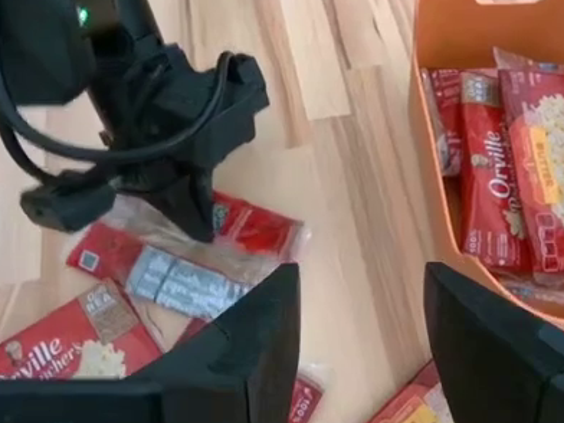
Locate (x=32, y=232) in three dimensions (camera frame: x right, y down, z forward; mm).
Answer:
(-198, 16, 390)

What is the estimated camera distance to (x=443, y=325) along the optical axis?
0.09 metres

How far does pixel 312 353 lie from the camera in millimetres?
344

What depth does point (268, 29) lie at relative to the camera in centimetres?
46.8

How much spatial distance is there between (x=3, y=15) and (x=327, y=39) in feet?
1.04

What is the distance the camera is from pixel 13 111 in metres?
0.21

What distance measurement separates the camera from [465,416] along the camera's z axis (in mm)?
81

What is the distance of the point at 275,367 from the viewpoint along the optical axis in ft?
0.24

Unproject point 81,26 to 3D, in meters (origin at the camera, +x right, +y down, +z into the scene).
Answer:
(-0.086, -0.080, 0.207)

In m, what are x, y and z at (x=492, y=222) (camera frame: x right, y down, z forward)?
(0.153, 0.008, 0.324)

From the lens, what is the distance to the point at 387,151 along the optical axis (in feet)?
1.34

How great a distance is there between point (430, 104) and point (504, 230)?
0.12 metres

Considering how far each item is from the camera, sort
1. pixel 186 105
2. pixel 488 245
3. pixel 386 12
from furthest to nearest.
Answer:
pixel 386 12, pixel 488 245, pixel 186 105

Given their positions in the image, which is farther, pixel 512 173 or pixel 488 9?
pixel 488 9

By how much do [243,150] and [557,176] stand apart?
254mm

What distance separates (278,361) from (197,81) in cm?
24.1

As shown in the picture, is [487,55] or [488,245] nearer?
[488,245]

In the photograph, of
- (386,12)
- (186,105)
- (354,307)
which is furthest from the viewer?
(386,12)

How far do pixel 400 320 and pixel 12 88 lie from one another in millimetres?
285

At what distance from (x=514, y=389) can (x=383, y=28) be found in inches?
18.08

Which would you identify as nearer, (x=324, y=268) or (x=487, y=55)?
(x=324, y=268)

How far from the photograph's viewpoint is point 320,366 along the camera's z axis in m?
0.34

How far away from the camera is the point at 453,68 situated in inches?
16.38
